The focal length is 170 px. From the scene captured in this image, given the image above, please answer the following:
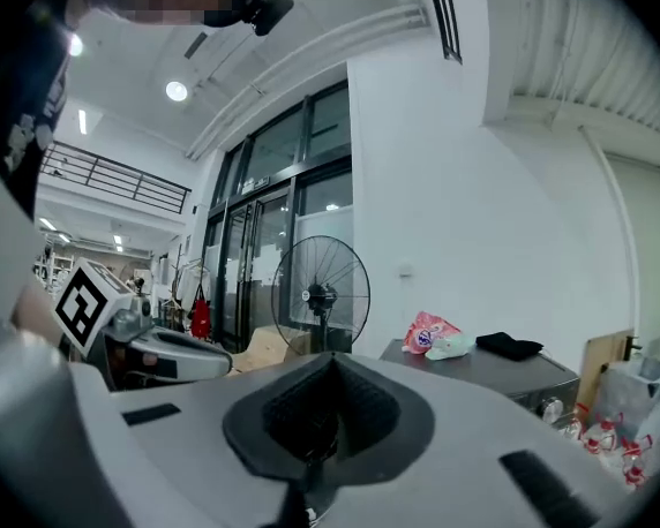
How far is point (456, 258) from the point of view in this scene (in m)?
0.963

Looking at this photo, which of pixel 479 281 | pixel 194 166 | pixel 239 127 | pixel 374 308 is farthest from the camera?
pixel 194 166

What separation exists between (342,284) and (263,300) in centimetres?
139.7

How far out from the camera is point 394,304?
3.699 feet

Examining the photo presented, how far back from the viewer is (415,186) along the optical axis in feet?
3.765

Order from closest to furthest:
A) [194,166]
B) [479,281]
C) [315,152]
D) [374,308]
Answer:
[479,281], [374,308], [315,152], [194,166]

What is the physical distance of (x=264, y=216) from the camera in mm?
2503

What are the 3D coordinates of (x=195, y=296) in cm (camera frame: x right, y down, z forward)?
(-216.8, 52.0, 238.4)

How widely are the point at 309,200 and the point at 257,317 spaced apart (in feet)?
5.729

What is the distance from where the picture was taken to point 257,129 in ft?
10.676

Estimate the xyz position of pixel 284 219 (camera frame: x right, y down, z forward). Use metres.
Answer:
(-0.606, -0.594, 2.252)

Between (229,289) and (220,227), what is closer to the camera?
(229,289)

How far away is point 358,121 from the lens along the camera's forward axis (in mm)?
1501

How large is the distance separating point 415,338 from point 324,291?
633 millimetres

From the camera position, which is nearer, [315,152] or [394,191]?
[394,191]

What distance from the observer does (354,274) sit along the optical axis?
1.267 metres

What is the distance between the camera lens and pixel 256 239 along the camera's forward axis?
2.494 metres

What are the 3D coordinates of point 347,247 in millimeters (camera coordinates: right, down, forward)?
(103, -97, 993)

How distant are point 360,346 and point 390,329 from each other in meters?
0.263

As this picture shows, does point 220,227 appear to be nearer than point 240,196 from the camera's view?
No

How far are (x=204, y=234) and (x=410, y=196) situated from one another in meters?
4.065

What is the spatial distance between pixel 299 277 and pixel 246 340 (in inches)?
55.65

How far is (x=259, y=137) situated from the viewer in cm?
327.8
